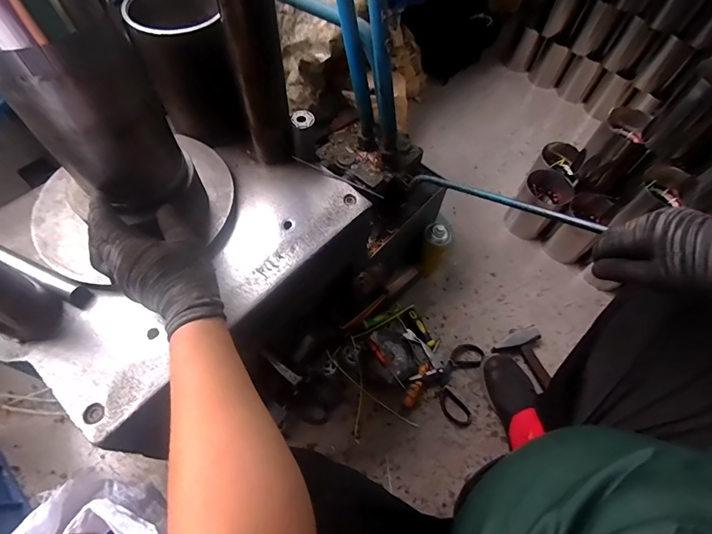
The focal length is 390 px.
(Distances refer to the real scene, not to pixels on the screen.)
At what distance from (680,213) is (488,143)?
0.95 metres

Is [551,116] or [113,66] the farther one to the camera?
[551,116]

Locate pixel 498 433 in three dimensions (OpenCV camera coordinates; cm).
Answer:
(31.4, 36.5, 84.8)

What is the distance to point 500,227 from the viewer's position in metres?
1.12

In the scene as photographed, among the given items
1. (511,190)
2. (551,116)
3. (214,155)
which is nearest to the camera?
(214,155)

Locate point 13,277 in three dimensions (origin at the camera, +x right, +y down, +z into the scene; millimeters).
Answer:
(-380, 12, 428)

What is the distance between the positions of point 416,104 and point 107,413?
1.28 metres

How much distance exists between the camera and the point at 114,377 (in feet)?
1.47

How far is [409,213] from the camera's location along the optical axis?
0.81 metres

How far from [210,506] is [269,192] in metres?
0.43

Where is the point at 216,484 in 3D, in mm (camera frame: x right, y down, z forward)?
(-105, 163, 290)

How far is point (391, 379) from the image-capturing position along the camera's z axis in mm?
840

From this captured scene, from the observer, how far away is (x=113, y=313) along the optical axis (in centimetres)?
49.1

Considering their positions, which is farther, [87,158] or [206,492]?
[87,158]

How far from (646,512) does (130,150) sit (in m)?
0.54

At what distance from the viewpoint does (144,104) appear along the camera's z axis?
1.333 ft

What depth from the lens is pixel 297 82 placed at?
73.6cm

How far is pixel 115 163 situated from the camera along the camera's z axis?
0.41 m

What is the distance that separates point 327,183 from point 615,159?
818mm

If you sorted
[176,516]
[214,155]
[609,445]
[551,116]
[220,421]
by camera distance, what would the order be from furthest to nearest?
[551,116], [214,155], [609,445], [220,421], [176,516]

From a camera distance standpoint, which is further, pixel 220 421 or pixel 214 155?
pixel 214 155

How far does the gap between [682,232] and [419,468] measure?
0.65 m

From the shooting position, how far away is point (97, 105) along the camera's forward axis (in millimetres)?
350
